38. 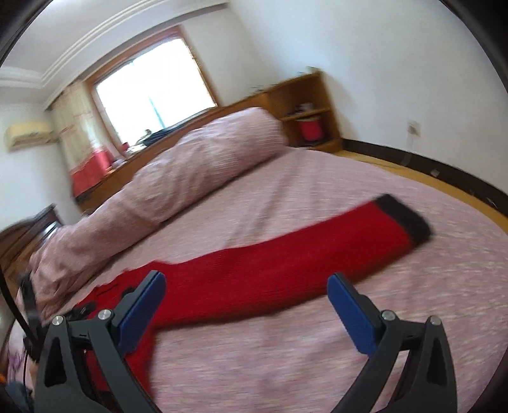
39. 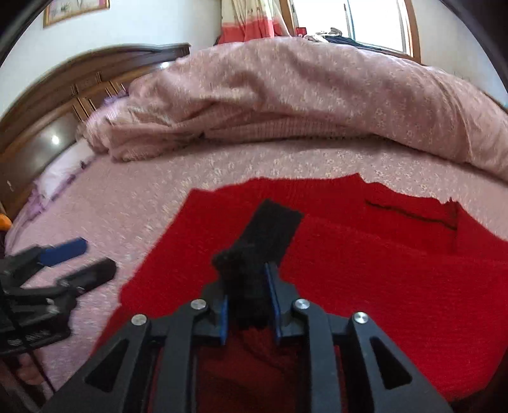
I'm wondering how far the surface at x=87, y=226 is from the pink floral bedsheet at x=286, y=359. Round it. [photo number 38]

Approximately 24 inches.

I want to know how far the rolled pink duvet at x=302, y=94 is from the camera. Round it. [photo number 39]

About 9 inches from the camera.

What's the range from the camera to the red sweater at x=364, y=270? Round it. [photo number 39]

Maybe 5 inches.

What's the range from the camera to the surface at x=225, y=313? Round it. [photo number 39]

3 inches, roughly.

